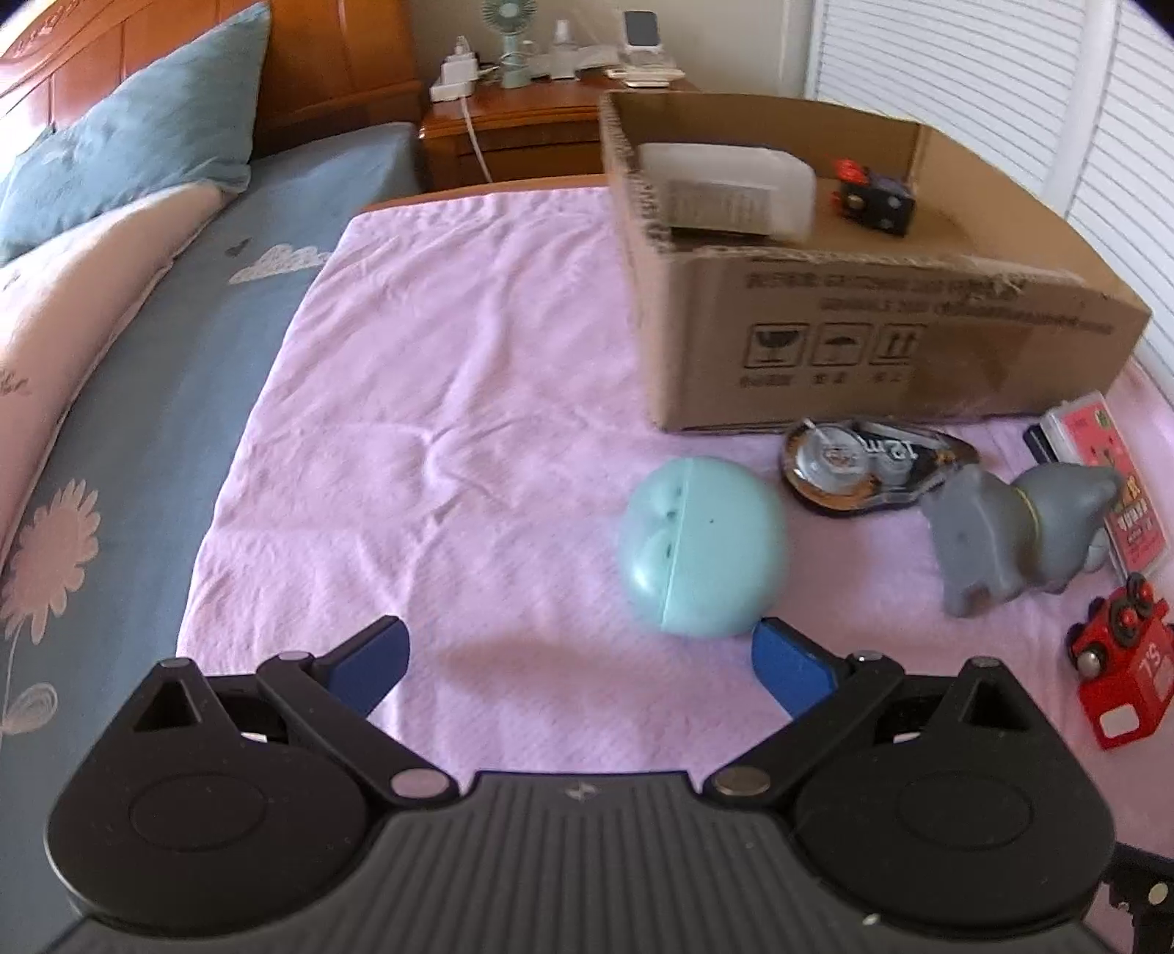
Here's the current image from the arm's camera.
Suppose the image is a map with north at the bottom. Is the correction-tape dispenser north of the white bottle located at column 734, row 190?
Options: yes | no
yes
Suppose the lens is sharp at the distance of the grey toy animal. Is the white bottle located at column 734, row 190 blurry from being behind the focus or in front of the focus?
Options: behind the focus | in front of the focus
behind the focus
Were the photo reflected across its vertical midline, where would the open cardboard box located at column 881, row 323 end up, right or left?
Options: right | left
left
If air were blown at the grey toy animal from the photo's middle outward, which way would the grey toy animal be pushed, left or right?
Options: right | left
right
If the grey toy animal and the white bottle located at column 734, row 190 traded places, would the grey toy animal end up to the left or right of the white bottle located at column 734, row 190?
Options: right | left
left
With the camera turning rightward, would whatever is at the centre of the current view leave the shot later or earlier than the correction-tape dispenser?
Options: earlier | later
earlier
